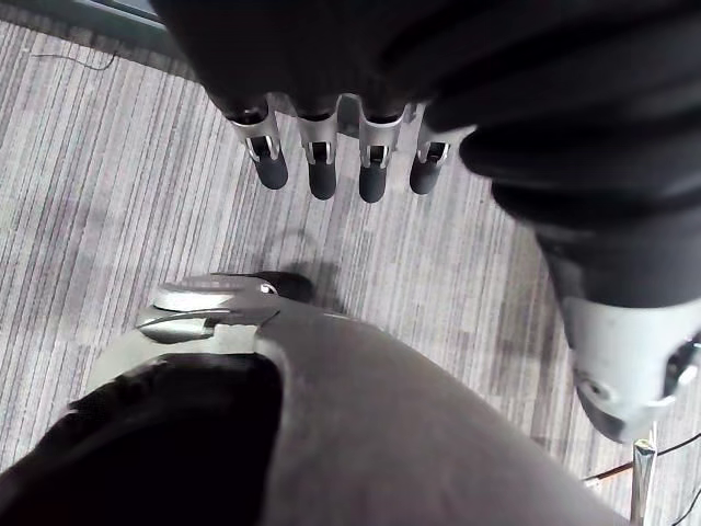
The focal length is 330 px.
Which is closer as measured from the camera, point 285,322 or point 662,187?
point 662,187

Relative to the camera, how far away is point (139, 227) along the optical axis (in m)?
0.544

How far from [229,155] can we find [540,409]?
32.34 inches

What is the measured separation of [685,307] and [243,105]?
0.126m

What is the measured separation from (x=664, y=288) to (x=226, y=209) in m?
0.602

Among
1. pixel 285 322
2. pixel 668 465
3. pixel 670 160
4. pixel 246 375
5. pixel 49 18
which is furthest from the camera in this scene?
pixel 668 465

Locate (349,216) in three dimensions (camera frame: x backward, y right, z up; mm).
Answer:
(-641, -20, 109)

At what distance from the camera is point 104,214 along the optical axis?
0.531 meters

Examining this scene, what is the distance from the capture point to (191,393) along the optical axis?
11.6cm

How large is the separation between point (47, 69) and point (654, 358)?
2.554 feet

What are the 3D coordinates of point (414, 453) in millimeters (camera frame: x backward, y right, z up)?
(-80, 13, -43)

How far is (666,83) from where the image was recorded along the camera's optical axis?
49 mm

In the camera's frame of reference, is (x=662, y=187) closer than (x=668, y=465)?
Yes

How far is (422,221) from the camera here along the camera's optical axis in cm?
68.2

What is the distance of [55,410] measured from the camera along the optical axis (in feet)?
1.655

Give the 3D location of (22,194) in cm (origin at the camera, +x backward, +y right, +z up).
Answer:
(-49.8, -51.0, 11.9)

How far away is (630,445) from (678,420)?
0.183 m

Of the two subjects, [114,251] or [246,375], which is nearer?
[246,375]

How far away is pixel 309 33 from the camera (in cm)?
6.4

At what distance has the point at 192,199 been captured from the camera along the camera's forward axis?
1.861 feet

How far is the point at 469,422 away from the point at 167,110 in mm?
663

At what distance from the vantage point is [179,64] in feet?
1.849

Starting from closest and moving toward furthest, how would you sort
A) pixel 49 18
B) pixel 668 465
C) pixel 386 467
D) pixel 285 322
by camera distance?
pixel 386 467 < pixel 285 322 < pixel 49 18 < pixel 668 465
